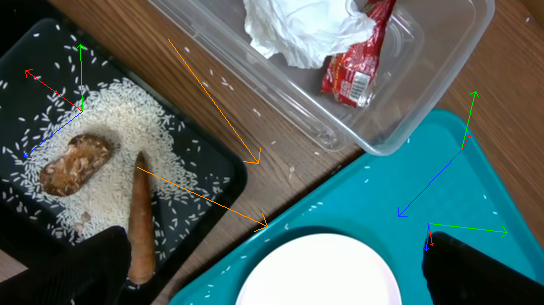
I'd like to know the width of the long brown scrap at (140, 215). 2.1 cm, roughly.
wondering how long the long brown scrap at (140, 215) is Maybe 12.5 cm.
